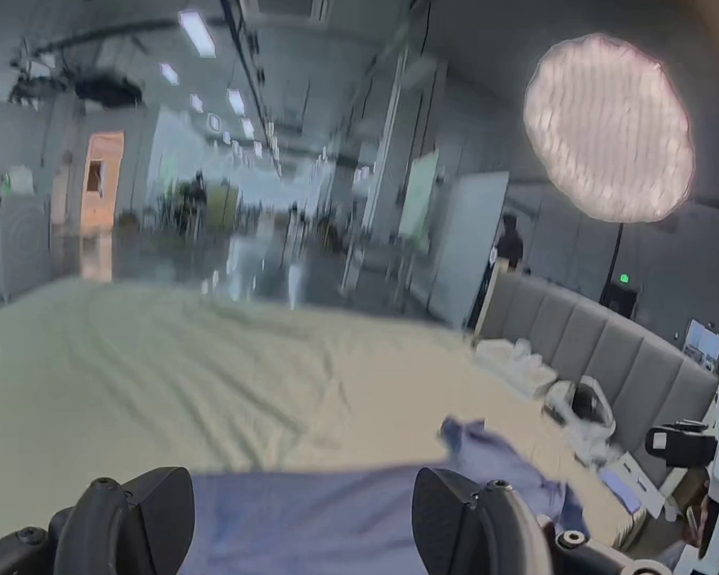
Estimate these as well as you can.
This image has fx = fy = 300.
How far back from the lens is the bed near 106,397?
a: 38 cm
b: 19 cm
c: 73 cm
a
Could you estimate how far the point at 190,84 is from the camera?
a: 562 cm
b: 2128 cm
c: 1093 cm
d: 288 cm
a
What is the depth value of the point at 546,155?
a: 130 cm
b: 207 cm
a
